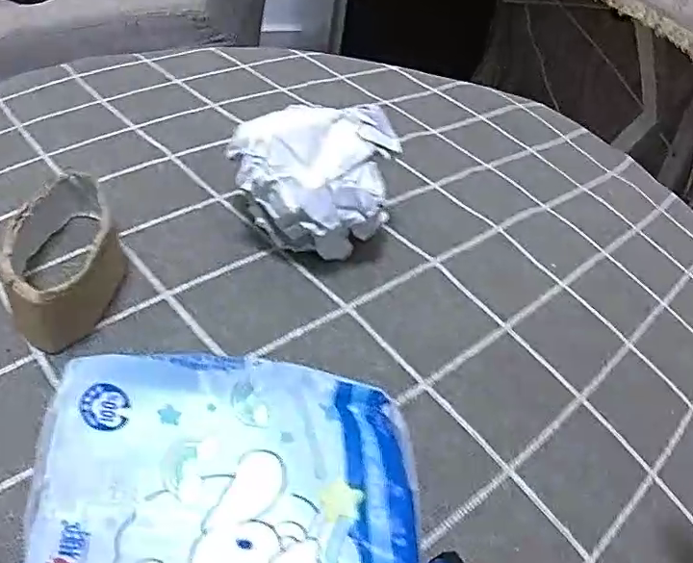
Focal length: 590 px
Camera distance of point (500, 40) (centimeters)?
157.0cm

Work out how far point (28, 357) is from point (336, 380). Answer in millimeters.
81mm

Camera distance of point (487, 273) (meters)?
0.202m

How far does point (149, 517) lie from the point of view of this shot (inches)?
3.8in

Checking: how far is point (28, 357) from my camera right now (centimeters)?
13.7cm

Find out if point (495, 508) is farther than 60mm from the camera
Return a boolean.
true

